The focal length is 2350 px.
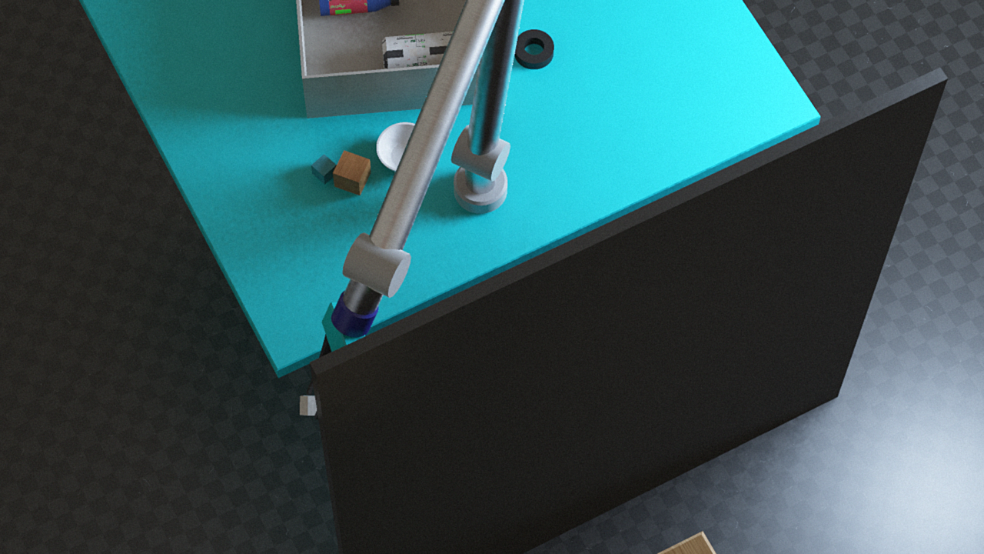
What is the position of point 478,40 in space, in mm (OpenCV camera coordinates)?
(-18, -309, 3079)

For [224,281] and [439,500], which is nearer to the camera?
[439,500]

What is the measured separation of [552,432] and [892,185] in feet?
2.11

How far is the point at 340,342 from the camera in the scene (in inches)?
122.27

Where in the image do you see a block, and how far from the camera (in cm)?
[324, 168], 359.6 cm

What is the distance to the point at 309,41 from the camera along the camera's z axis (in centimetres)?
372.5

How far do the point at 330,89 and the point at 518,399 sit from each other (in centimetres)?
56.8

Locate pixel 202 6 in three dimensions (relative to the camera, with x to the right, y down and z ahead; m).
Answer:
(-0.462, -0.431, 3.756)

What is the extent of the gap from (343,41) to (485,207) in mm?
381

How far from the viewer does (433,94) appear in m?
3.07

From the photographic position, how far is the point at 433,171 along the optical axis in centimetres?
306.6

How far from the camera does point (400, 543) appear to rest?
3.71 metres

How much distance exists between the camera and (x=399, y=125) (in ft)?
11.90

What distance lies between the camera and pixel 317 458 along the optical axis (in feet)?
13.58

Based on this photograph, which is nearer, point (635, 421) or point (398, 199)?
point (398, 199)

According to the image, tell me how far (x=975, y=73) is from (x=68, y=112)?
172.8 cm

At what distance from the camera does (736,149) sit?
143.55 inches

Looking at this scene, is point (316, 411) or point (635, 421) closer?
point (316, 411)
